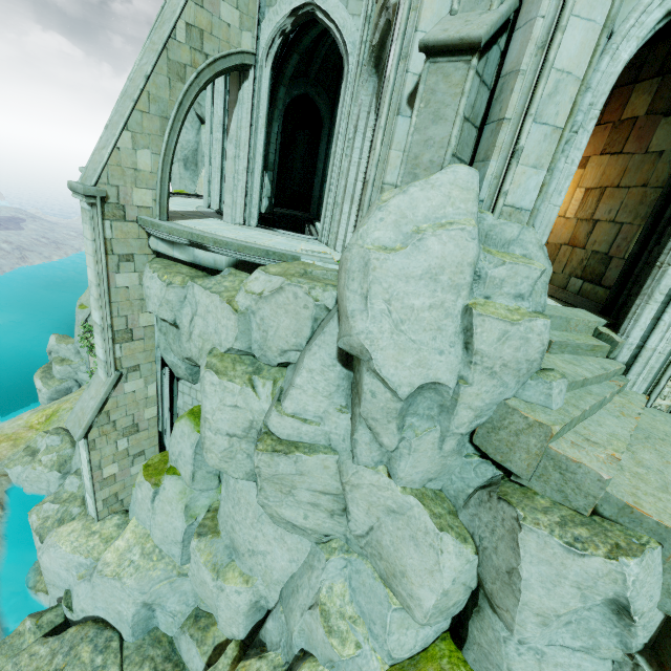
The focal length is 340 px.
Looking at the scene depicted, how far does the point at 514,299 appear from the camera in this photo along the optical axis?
4223 mm

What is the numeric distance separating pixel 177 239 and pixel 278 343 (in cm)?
401

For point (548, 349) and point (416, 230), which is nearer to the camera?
point (416, 230)

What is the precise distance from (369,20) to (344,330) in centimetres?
828

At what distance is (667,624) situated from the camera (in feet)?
12.7

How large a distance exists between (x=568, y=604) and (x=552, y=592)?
18 cm

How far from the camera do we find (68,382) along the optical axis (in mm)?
22906

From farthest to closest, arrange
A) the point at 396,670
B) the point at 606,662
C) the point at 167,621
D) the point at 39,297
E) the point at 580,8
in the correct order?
the point at 39,297 > the point at 167,621 > the point at 396,670 > the point at 606,662 > the point at 580,8

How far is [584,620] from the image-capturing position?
411 centimetres

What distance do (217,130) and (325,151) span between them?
657cm

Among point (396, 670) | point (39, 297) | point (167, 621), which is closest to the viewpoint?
point (396, 670)

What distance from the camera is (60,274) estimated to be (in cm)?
4809

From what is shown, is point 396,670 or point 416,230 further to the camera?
point 396,670

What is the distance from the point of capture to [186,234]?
7.82m

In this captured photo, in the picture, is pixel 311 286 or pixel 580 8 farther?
pixel 311 286

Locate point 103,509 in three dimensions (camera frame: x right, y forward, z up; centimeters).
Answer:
(-754, 1089, -563)

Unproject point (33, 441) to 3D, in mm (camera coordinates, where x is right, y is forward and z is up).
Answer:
(-16792, 18625, -5908)

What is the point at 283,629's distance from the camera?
7324mm

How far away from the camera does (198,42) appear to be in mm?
8062

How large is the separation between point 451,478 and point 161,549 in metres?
9.07

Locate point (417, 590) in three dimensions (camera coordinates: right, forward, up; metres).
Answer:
(1.19, 4.86, -3.70)

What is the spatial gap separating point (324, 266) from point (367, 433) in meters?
4.24

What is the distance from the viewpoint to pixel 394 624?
5887 mm
